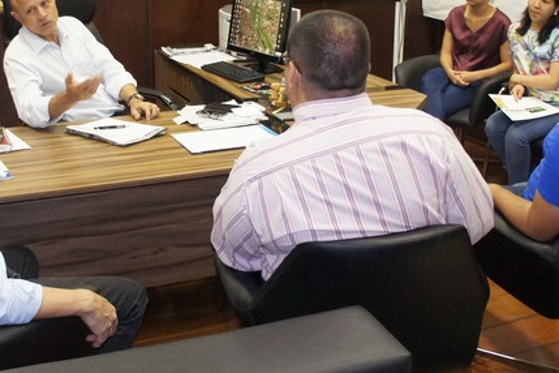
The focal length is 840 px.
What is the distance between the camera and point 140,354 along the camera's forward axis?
48.9 inches

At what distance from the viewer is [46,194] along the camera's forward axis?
248cm

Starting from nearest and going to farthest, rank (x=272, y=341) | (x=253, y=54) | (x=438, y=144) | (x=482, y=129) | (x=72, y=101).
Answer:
(x=272, y=341) < (x=438, y=144) < (x=72, y=101) < (x=253, y=54) < (x=482, y=129)

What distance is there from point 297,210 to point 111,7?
342cm

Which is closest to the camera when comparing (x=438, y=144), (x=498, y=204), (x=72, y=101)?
(x=438, y=144)

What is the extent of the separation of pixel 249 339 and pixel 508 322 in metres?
2.11

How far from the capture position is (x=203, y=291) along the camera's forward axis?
339 cm

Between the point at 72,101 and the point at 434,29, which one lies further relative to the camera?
the point at 434,29

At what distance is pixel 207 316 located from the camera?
3202 mm

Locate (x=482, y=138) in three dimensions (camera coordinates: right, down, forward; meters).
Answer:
(1.28, -0.30, 5.29)

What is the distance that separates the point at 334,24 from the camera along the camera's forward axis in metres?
1.93

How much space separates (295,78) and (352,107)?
0.51ft

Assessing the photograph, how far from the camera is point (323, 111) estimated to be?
190cm

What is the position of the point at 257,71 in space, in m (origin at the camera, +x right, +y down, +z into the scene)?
(-0.11, -0.58, 4.18)

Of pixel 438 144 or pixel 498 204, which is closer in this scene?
pixel 438 144

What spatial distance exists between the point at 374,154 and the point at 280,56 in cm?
239

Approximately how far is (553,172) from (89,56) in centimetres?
218

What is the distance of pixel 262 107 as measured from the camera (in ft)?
11.1

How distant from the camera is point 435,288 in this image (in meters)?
1.89

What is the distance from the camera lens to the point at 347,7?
5.39 meters

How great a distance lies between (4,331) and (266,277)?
610mm

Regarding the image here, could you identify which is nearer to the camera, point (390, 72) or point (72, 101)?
point (72, 101)

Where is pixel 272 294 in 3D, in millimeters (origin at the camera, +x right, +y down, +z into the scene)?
(-14, 229, 1809)
